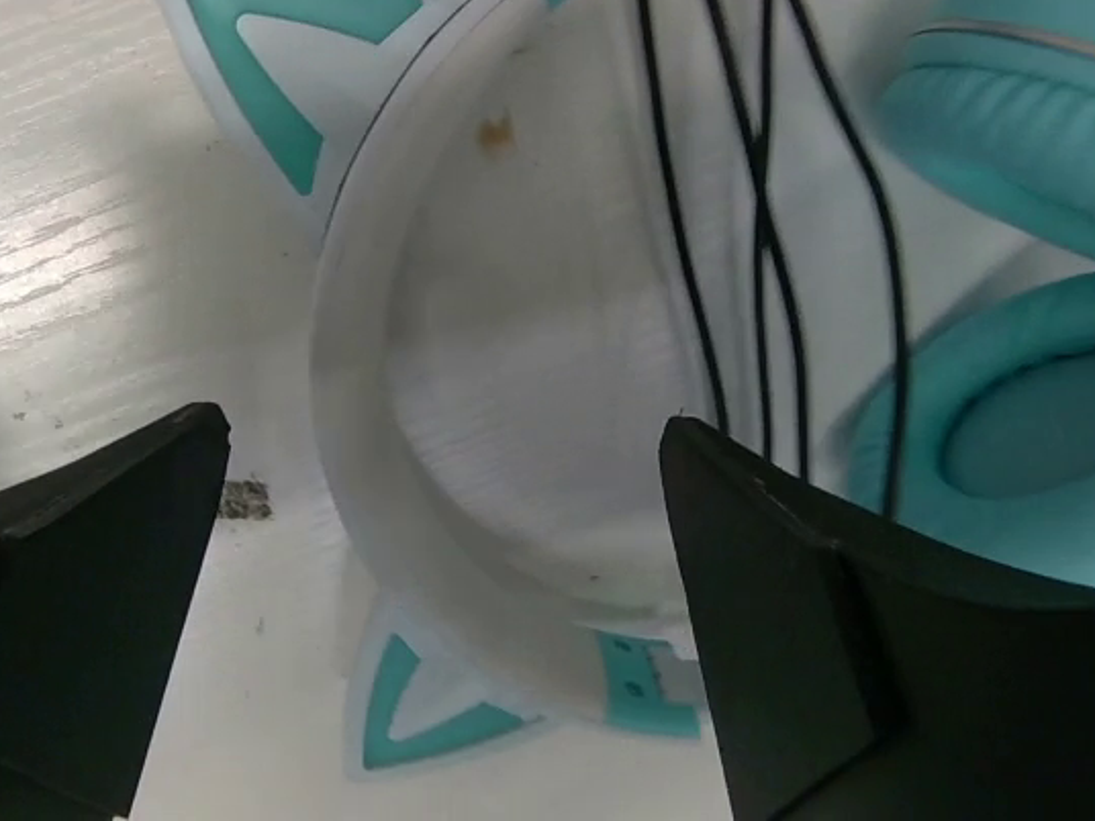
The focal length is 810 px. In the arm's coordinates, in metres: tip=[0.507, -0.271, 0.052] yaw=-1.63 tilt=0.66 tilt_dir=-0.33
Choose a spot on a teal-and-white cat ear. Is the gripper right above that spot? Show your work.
Teal-and-white cat ear: at (419, 709)
Where the gripper would land: (417, 381)
Gap right in the image ~ -0.003 m
Gap up in the image ~ -0.068 m
Image right, in the arm's axes = (cos(yaw), sin(yaw)) = (cos(-1.63), sin(-1.63)) = (-0.059, -0.998)
Image up, in the arm's axes = (-sin(yaw), cos(yaw)) = (0.998, -0.059)
Move = gap right * image right + gap up * image up = -0.003 * (-0.059, -0.998) + (-0.068) * (0.998, -0.059) = (-0.068, 0.007) m
Target = tip + move = (0.507, -0.271) + (-0.068, 0.007) = (0.439, -0.264) m
Distance to move = sqrt((-0.068)**2 + 0.007**2) = 0.068 m
Lined up (within 0.02 m)? 0.068 >= 0.02, so no
